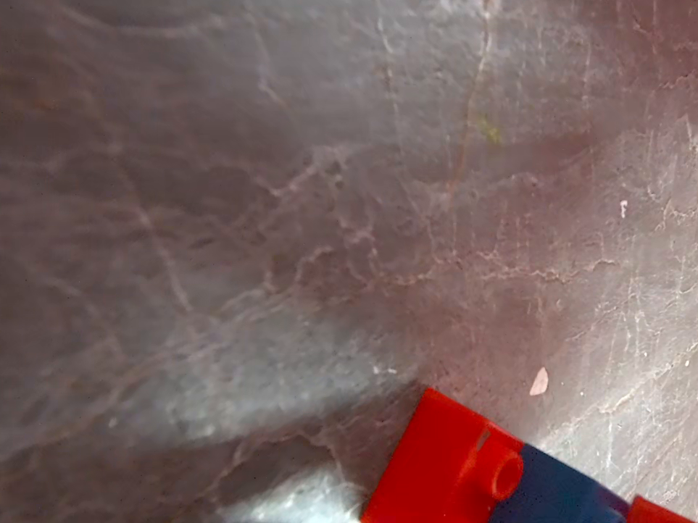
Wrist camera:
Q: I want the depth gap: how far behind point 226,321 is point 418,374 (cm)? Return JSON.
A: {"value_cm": 2.4}
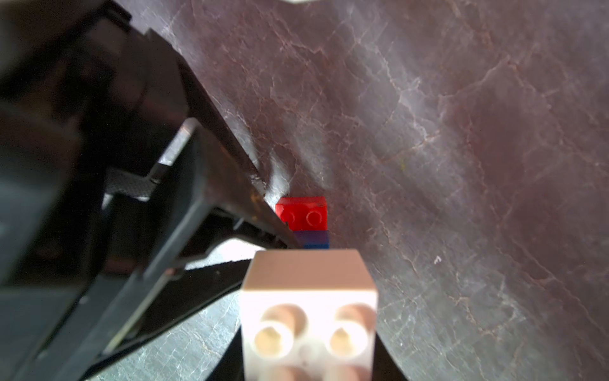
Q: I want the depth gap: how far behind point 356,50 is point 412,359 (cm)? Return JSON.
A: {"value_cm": 2.8}
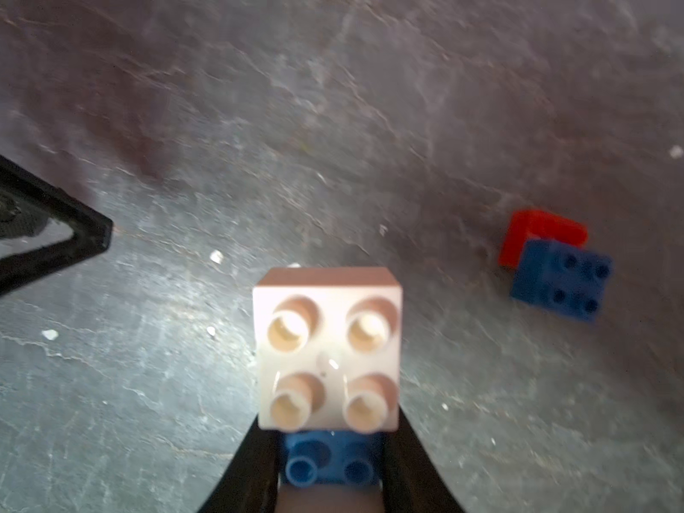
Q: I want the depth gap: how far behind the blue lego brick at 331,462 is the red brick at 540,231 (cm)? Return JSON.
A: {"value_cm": 8.7}
